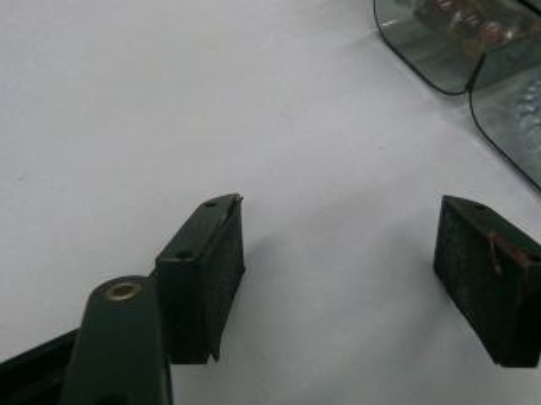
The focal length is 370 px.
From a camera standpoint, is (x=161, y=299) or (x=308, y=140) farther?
(x=308, y=140)

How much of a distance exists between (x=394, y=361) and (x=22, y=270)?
10.8 centimetres

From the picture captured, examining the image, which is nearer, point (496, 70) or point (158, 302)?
point (158, 302)

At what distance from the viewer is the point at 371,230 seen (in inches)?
4.34

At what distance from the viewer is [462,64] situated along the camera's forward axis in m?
0.120

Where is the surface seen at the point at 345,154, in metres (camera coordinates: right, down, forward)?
(0.026, -0.017, 0.126)

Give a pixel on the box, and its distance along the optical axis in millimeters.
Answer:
(538, 102), 99 millimeters

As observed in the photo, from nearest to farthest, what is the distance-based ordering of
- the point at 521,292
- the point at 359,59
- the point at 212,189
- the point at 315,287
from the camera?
1. the point at 521,292
2. the point at 315,287
3. the point at 212,189
4. the point at 359,59

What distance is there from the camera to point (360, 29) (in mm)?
160

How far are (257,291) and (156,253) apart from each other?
0.108 ft

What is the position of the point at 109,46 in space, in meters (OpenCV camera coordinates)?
(-0.069, -0.068, 0.166)

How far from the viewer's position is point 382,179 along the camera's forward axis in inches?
4.70

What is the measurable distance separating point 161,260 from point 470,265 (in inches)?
2.45

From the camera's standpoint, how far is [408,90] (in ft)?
0.457

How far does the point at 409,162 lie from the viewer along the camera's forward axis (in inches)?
4.80

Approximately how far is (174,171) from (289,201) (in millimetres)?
41

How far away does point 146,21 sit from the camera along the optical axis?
6.83 inches

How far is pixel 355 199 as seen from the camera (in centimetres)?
11.6
